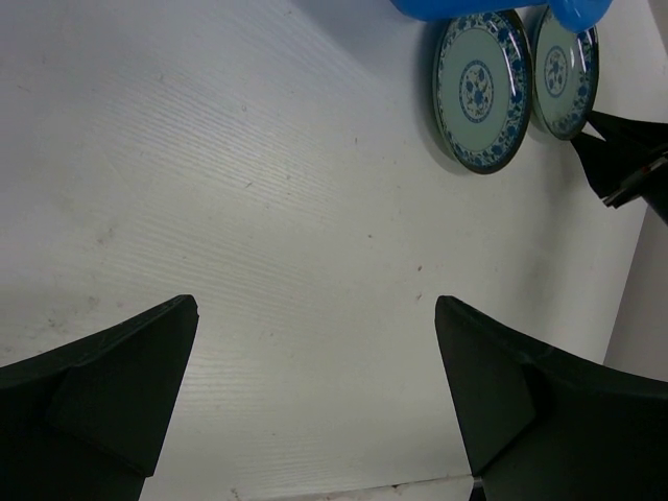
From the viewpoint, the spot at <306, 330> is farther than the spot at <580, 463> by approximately 224 mm.
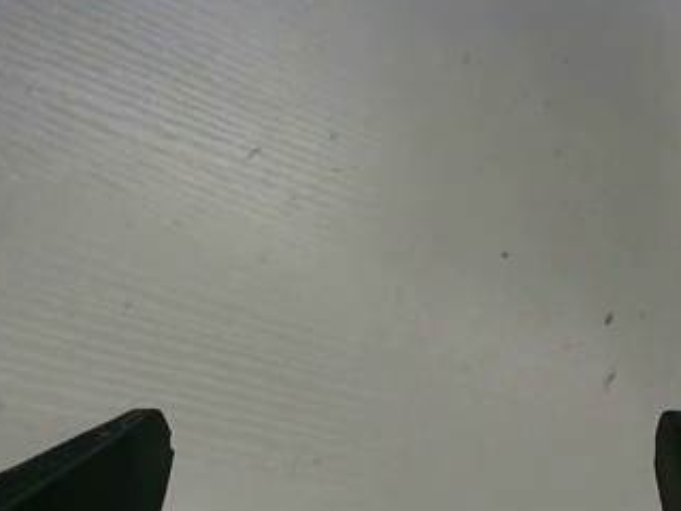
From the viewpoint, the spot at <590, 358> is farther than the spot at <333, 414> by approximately 67 mm.
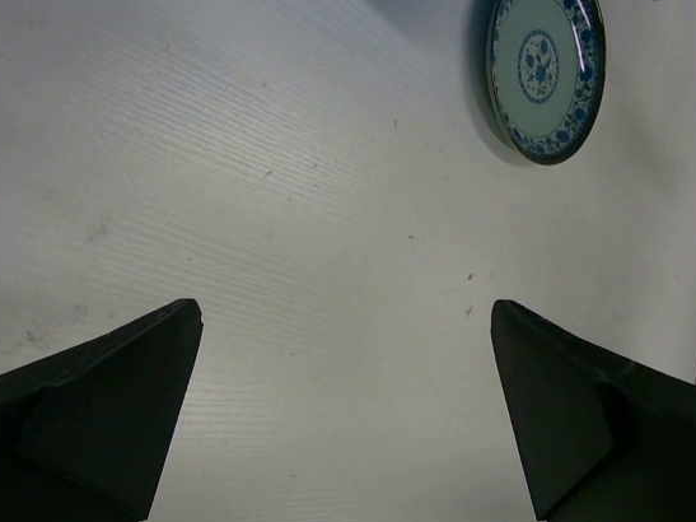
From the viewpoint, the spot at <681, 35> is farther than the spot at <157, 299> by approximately 273 mm.
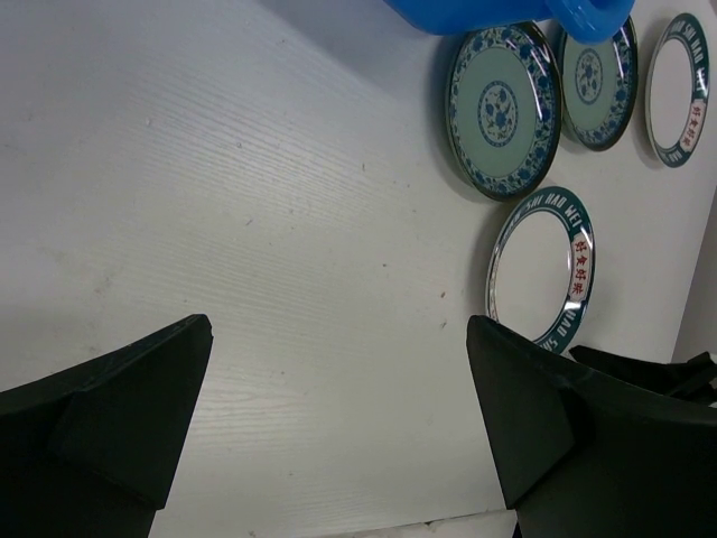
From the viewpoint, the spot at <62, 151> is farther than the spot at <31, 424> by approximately 136 mm.
